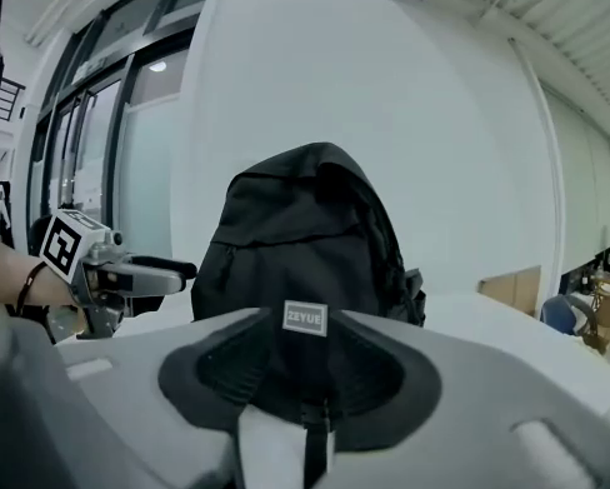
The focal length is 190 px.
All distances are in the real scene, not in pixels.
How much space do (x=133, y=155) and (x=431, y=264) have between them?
2.072m

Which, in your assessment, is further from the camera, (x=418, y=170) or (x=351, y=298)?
(x=418, y=170)

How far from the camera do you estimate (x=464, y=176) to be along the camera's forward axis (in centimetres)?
69.0

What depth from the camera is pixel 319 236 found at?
22.0cm

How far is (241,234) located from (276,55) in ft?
3.096

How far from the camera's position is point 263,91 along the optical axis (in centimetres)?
65.6

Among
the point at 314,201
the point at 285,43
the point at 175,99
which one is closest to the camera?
the point at 314,201

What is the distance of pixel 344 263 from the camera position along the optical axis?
19.6cm

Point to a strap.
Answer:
[315,453]

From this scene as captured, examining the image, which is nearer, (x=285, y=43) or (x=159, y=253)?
(x=285, y=43)

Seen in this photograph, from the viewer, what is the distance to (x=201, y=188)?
0.721 meters

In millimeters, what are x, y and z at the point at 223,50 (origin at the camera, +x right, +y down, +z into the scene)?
(-413, -980, 616)

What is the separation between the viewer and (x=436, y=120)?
0.659 metres

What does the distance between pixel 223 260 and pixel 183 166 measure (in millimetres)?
723

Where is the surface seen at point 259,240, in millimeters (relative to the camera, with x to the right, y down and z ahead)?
(-60, -4, 243)

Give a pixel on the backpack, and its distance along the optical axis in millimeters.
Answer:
(311, 239), 223 millimeters

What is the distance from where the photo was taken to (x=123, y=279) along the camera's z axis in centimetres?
16.3

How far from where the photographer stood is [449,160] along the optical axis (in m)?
0.682

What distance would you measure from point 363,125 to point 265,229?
2.285 ft
